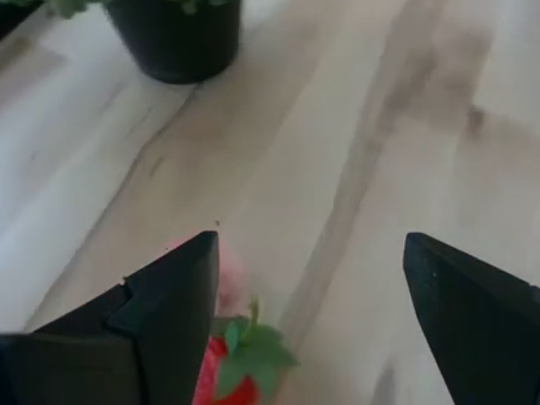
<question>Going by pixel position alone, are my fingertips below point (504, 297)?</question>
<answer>no</answer>
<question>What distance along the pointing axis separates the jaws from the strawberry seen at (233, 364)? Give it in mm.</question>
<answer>approximately 30mm</answer>
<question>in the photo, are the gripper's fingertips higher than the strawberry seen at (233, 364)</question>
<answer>yes</answer>
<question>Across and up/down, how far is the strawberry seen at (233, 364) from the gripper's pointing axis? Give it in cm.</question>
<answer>2.6cm left, then 6.8cm down</answer>
